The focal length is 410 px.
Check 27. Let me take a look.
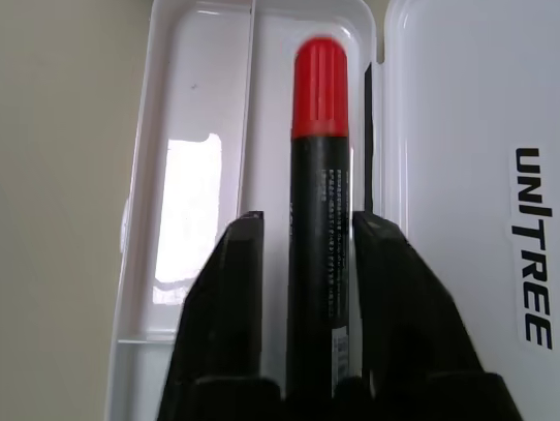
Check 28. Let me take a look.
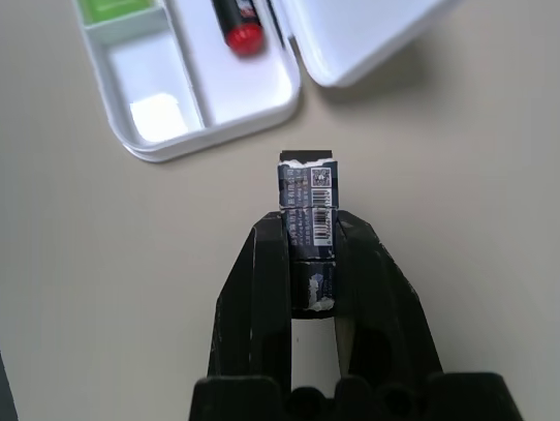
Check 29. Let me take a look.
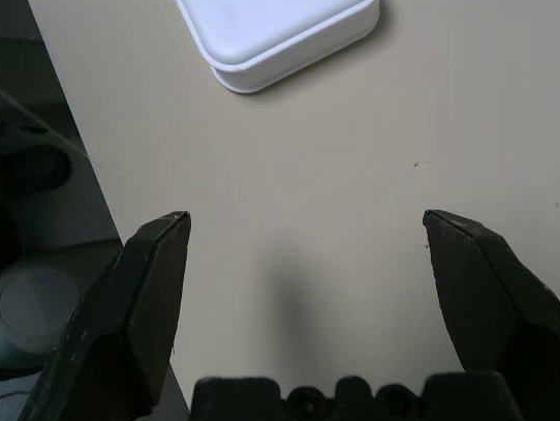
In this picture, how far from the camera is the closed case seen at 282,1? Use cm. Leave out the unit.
18.7
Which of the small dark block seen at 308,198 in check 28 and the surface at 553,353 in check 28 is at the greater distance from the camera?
surface at 553,353 in check 28
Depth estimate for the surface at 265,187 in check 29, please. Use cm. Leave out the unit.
18.3
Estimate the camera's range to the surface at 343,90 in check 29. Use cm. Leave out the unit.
18.8
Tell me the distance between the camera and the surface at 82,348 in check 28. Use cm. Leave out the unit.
17.5
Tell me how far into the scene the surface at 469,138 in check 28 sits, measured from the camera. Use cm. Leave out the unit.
19.7
